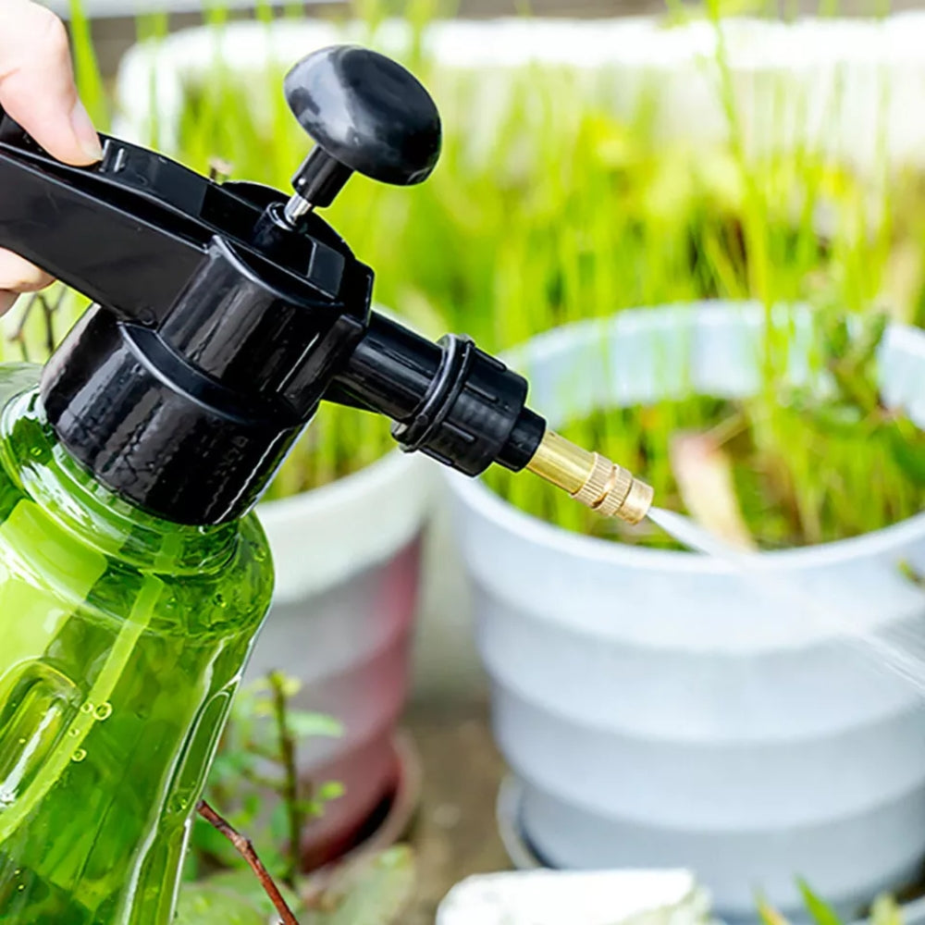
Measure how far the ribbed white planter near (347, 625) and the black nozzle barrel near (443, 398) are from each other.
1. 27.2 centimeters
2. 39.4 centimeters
2
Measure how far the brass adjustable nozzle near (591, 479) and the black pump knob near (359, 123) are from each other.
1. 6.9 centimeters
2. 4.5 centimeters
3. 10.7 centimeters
3
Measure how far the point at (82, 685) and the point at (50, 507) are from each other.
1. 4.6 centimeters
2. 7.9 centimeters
1
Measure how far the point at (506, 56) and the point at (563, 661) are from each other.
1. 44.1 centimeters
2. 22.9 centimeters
1
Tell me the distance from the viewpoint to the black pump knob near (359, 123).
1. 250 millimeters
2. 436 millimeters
2
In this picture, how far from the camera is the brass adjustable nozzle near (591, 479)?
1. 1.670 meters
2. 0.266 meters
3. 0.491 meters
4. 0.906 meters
3
